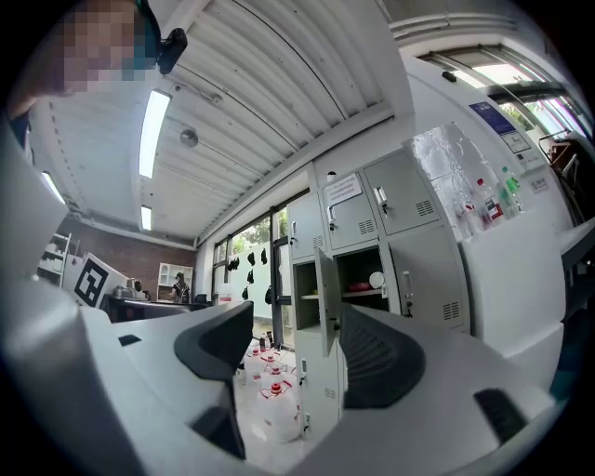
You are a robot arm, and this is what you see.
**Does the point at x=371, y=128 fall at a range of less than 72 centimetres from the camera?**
No

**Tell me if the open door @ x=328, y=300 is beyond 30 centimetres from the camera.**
Yes

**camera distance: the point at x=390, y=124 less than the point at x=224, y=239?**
Yes

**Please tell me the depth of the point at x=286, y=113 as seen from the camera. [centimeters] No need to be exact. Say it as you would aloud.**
One hundred twenty-six centimetres

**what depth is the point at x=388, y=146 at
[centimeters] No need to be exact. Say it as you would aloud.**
One hundred six centimetres

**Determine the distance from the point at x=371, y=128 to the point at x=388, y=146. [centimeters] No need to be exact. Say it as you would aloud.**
Thirty-seven centimetres

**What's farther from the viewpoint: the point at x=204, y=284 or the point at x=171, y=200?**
The point at x=204, y=284

